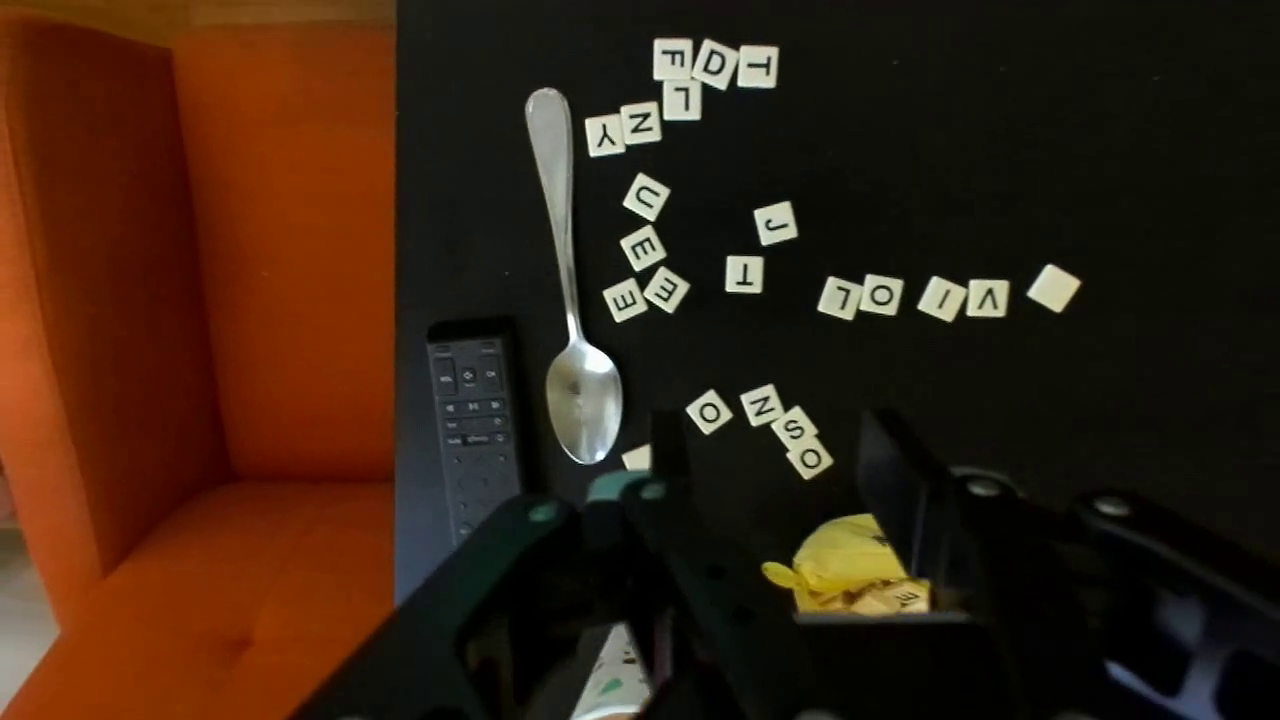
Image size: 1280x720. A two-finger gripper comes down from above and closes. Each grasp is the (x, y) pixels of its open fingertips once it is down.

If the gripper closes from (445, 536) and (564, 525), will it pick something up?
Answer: No

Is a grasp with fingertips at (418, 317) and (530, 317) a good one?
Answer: No

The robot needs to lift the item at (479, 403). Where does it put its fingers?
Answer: [[429, 429], [543, 422]]

